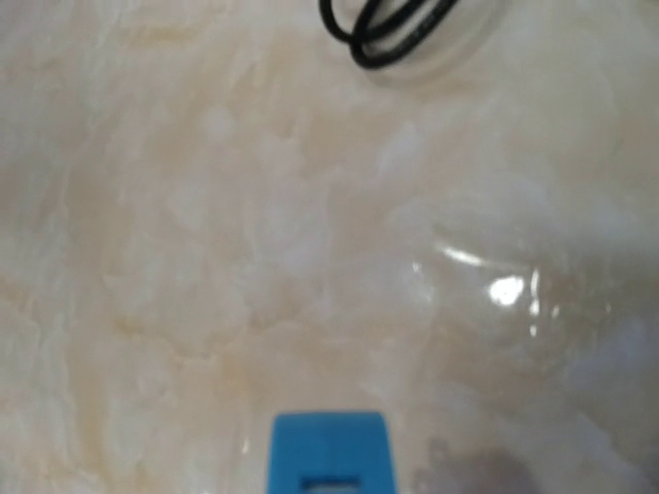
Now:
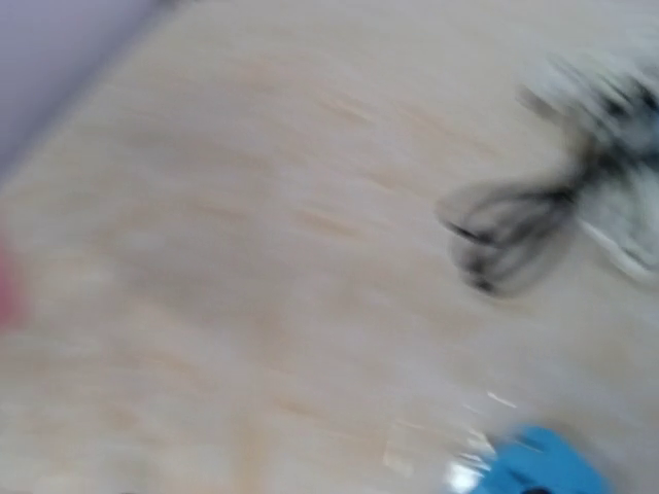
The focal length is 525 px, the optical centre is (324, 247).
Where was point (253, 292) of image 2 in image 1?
[64, 164]
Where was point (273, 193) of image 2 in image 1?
[80, 19]
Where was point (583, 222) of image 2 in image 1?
out of view
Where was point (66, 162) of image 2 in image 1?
out of view
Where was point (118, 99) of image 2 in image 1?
out of view
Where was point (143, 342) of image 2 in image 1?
out of view
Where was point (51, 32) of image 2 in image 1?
out of view
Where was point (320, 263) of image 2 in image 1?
[132, 94]
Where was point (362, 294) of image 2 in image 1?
[185, 123]
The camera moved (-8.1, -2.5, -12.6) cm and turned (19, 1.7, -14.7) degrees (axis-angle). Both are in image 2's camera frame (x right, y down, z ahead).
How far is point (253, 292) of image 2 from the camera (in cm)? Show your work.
In image 1: (64, 164)
Lens distortion: too large to triangulate
Depth by eye ~ 37.0 cm
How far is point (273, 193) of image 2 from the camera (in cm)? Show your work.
In image 1: (80, 19)
Lens distortion: too large to triangulate
Depth by eye ~ 42.7 cm
